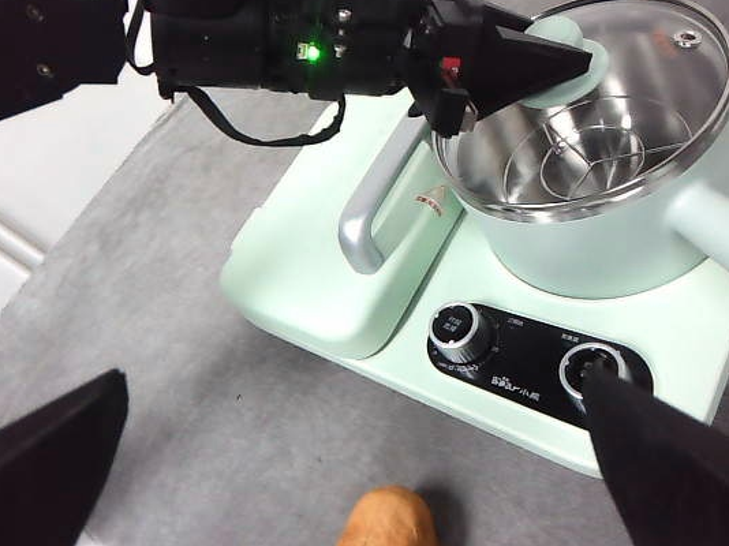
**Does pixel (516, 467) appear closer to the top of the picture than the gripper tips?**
no

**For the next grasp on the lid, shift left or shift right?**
right

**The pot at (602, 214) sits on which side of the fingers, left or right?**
right

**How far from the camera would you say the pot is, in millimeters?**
297

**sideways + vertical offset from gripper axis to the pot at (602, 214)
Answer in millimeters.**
119 right, 24 down

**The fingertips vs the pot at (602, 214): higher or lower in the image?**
lower

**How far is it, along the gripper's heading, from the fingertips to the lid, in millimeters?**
246

